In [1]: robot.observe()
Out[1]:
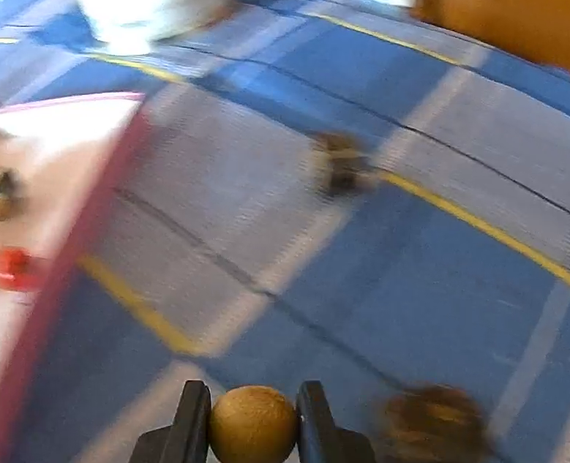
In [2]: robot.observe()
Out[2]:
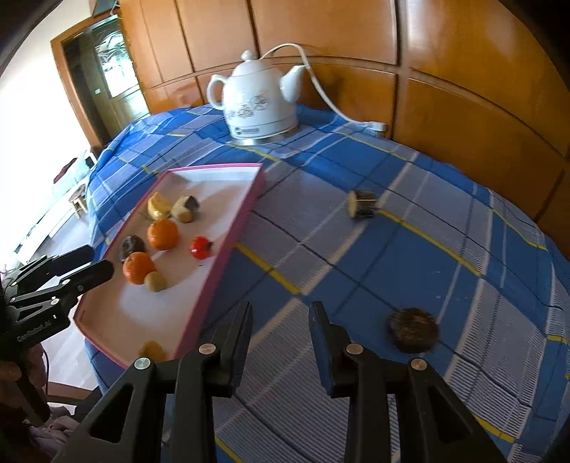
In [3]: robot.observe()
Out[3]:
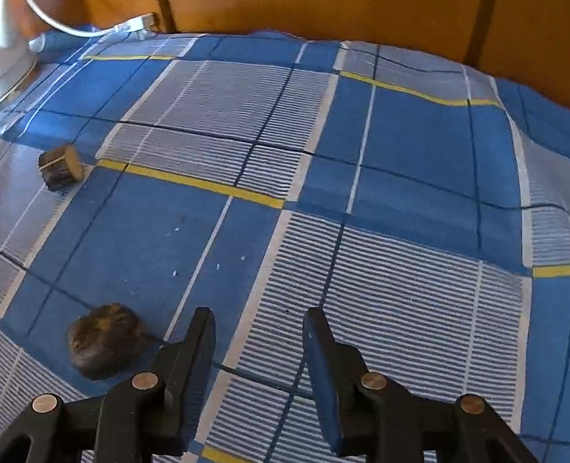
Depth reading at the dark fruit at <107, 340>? Approximately 14.8 centimeters.
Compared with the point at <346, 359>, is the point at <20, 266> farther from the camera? Yes.
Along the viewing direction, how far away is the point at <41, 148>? Approximately 26.2 centimeters.
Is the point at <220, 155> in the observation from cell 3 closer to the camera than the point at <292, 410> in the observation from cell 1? No.
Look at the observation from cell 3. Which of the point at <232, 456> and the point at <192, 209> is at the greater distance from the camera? The point at <192, 209>.
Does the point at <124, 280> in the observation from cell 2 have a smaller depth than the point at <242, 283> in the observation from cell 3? No.
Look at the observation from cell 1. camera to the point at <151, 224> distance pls Approximately 25.8 centimeters.
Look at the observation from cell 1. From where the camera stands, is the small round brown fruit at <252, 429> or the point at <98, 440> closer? The small round brown fruit at <252, 429>.
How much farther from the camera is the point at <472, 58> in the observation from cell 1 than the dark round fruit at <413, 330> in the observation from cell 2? 20.3 centimeters.
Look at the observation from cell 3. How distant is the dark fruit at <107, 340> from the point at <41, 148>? Approximately 23.1 centimeters.
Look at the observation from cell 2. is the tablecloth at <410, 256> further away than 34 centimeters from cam No.
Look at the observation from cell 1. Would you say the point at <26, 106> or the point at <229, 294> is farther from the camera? The point at <26, 106>.
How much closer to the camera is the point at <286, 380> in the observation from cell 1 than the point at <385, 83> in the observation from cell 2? 11.1 centimeters.
